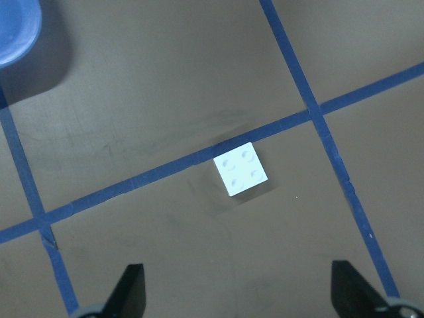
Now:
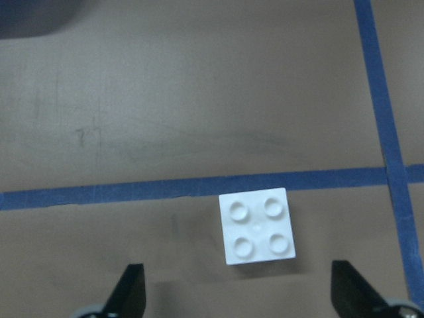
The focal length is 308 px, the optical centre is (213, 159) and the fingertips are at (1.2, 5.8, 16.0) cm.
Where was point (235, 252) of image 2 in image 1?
[233, 188]
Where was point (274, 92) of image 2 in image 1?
[226, 81]
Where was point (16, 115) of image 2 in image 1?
[58, 149]
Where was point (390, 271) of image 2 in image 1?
[325, 170]
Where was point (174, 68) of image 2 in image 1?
[154, 85]
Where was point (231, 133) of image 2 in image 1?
[207, 117]
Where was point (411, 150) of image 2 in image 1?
[320, 94]
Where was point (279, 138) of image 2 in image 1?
[238, 111]
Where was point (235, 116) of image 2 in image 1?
[205, 105]
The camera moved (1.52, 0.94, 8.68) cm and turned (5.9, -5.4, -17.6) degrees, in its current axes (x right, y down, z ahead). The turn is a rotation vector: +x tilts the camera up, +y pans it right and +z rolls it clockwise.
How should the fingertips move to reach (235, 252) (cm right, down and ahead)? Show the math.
Same point in image 1: (233, 188)
Lens distortion: small
Corrected for the turn = (233, 188) rotated by (-5.9, 5.4, 17.6) degrees = (248, 230)
Shift in y = 230 − 252 = -22 px
Pixels from centre = 230 − 159 = 71 px
Depth = (focal length × move down − pixels from centre × move ahead) / shift = (308 × 0.94 − 71 × 8.68) / (-22) = (289.52 − 616.28) / (-22) = -326.76 / (-22) = 14.9 cm
Right of the camera = (x − centre x) × depth / focal length = (235 − 213) × 14.9 / 308 = 1.1 cm
Down from the camera = (y − centre y) × depth / focal length = (252 − 159) × 14.9 / 308 = 4.5 cm
Offset = (right, down, depth) − fingertips = (1.1, 4.5, 14.9) − (1.2, 5.8, 16.0) = (-0.1, -1.3, -1.1) cm
Between the fingers? maybe
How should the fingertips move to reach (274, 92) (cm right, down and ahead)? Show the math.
Same point in image 1: (226, 81)
Lens distortion: small
Corrected for the turn = (226, 81) rotated by (-5.9, 5.4, 17.6) degrees = (272, 125)
Shift in y = 125 − 92 = 33 px
Pixels from centre = 125 − 159 = -34 px
Depth = (focal length × move down − pixels from centre × move ahead) / shift = (308 × 0.94 − (-34) × 8.68) / 33 = (289.52 − (-295.12)) / 33 = 584.64 / 33 = 17.7 cm
Right of the camera = (x − centre x) × depth / focal length = (274 − 213) × 17.7 / 308 = 3.5 cm
Down from the camera = (y − centre y) × depth / focal length = (92 − 159) × 17.7 / 308 = -3.9 cm
Offset = (right, down, depth) − fingertips = (3.5, -3.9, 17.7) − (1.2, 5.8, 16.0) = (2.3, -9.7, 1.7) cm
Between the fingers? no
